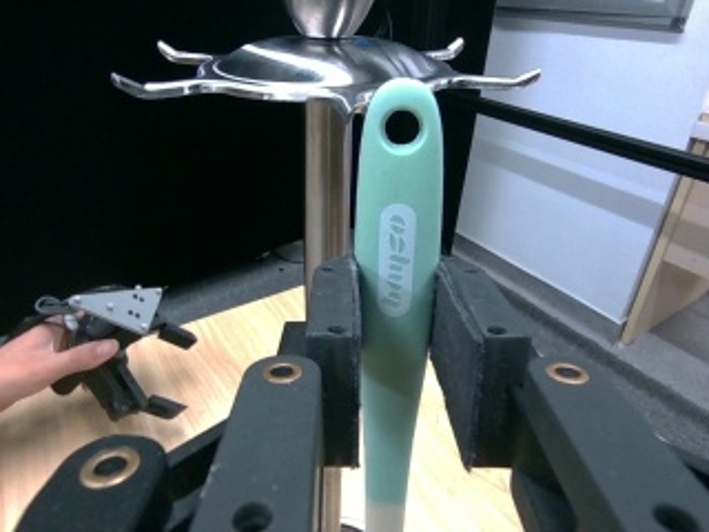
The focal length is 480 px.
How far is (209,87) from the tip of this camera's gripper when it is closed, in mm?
85

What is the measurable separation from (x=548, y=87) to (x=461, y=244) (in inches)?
28.05

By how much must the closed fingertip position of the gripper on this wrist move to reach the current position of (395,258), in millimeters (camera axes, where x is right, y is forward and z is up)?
(0, -15, 10)

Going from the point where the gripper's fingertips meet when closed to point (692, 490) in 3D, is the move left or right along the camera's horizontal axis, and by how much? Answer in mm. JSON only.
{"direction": "right", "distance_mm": 26}

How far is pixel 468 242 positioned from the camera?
1.97m

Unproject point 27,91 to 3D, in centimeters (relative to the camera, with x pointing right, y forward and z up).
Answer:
(-81.7, 118.8, 43.5)

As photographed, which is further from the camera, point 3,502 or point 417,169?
point 3,502

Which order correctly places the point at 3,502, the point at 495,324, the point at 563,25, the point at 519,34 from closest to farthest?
the point at 495,324, the point at 3,502, the point at 563,25, the point at 519,34

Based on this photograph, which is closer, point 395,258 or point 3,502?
point 395,258

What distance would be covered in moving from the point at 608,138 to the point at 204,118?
114.4 cm

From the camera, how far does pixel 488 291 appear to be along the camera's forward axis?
0.09 metres

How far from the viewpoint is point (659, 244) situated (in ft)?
4.49

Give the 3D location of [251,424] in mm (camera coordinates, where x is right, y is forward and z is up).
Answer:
(-13, 59, -20)

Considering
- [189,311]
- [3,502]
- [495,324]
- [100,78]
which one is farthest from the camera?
[189,311]

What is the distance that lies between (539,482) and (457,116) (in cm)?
150.5

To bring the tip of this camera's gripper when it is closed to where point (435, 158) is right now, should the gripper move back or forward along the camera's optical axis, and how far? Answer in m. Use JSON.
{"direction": "back", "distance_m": 0.021}

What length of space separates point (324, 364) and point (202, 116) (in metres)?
1.58

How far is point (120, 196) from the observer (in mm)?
1457

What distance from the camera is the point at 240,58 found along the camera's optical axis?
6.11 inches

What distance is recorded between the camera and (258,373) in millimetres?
69

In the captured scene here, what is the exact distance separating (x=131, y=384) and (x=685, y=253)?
1.43 meters

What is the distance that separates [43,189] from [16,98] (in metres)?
0.24

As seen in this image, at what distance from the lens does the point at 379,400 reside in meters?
0.12

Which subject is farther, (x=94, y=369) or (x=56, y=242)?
(x=56, y=242)

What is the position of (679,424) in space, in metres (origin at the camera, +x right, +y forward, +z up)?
(0.865, 1.274, -0.423)

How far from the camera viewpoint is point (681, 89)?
46.58 inches

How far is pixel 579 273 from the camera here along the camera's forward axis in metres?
1.58
